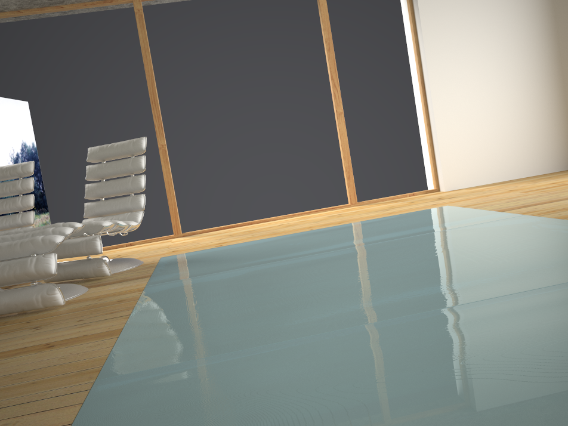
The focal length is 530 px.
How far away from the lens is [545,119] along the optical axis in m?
5.79

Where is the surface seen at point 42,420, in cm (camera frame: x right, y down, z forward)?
(-65, 56, 143)

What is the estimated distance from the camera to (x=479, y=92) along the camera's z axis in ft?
18.6

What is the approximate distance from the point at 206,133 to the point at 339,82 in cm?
150

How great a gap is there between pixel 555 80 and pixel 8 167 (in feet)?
18.5

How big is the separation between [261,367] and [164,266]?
2261mm

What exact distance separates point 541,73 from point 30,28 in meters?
5.32

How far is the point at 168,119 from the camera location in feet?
17.5

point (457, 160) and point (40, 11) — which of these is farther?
point (457, 160)

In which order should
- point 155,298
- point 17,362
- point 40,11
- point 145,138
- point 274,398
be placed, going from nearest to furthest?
1. point 274,398
2. point 17,362
3. point 155,298
4. point 145,138
5. point 40,11

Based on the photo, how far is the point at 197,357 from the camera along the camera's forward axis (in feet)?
5.67

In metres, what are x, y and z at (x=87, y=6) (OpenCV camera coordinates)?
(-1.94, -2.04, 5.13)

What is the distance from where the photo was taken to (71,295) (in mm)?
3102

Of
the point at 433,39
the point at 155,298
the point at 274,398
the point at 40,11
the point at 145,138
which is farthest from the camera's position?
the point at 433,39

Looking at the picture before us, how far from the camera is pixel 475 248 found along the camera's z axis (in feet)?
8.78

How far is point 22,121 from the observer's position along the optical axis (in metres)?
5.13

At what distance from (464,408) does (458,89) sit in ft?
16.5

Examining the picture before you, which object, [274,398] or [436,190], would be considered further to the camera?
[436,190]

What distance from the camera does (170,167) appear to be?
5372 millimetres

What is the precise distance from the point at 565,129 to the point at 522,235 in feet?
12.1

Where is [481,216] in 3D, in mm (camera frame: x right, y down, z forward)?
(1354, 22, 3653)

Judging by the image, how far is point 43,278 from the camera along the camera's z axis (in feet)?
9.28

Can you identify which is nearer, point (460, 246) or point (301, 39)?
point (460, 246)
